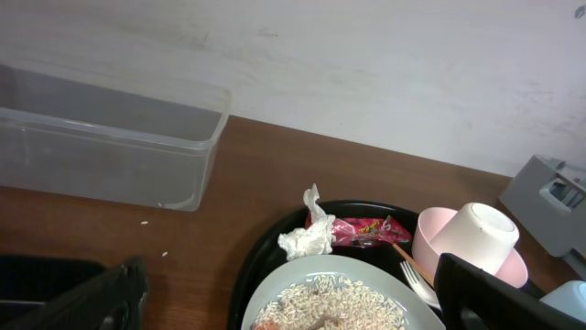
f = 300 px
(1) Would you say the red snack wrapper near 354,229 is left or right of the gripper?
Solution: Right.
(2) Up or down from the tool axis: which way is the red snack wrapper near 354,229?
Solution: Down.
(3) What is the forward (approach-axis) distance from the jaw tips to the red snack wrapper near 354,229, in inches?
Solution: 8.7 in.
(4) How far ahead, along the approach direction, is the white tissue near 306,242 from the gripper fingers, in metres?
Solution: 0.186 m.
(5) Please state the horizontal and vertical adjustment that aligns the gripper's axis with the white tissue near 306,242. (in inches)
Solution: Right by 0.6 in; down by 5.8 in.
